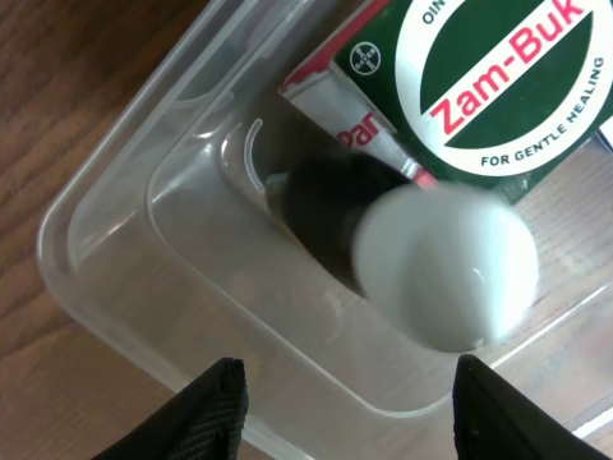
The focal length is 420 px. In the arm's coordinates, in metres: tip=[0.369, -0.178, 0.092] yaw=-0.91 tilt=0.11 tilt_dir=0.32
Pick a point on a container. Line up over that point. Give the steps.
Container: at (175, 270)
Spot straight below the gripper: (328, 229)
Gap right in the picture ≈ -0.072 m
Gap up in the picture ≈ -0.021 m
Picture right, in the arm's axes = (cos(yaw), sin(yaw)) = (cos(-0.91), sin(-0.91)) = (0.614, -0.790)
Picture up, in the arm's axes = (-sin(yaw), cos(yaw)) = (0.790, 0.614)
Move = gap right · picture right + gap up · picture up = -0.072 · (0.614, -0.790) + (-0.021) · (0.790, 0.614) = (-0.061, 0.044) m
Target = tip + move = (0.369, -0.178) + (-0.061, 0.044) = (0.308, -0.134) m
Distance to move = √((-0.061)² + 0.044²) = 0.075 m
Lined up before the move (within 0.02 m)? 0.075 ≥ 0.02, so no
